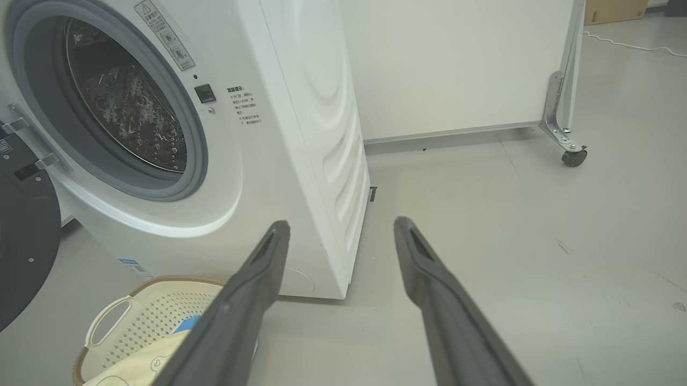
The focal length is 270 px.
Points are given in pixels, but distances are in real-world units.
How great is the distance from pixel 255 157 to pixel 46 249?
47.2cm

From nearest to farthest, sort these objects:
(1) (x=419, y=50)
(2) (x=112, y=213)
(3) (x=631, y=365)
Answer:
(3) (x=631, y=365) → (2) (x=112, y=213) → (1) (x=419, y=50)

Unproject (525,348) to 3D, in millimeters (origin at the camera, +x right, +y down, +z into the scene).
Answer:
(311, 268, 441)

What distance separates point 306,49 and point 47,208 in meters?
0.56

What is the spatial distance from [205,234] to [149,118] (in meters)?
0.28

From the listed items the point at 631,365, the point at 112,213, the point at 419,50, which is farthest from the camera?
the point at 419,50

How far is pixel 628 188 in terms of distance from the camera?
2.154ft

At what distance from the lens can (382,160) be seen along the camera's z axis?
1047mm

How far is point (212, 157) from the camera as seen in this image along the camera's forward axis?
0.41 metres

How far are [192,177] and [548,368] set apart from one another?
0.66 meters

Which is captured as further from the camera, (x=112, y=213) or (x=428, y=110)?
(x=428, y=110)

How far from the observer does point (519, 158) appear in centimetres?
86.9

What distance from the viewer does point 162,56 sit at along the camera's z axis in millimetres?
330

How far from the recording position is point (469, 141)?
3.339 ft

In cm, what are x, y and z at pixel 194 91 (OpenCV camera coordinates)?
(-19.4, -13.0, 34.8)

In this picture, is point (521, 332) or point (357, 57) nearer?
point (521, 332)

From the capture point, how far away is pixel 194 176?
44.4cm

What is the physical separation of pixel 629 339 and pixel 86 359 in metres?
0.93

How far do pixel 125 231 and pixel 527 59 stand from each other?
1.17 metres

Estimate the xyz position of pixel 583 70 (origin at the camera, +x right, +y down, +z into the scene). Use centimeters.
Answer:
(122.3, -61.3, 131.1)

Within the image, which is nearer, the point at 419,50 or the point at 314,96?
the point at 314,96

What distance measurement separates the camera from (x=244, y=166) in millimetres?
385

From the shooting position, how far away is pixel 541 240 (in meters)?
0.60
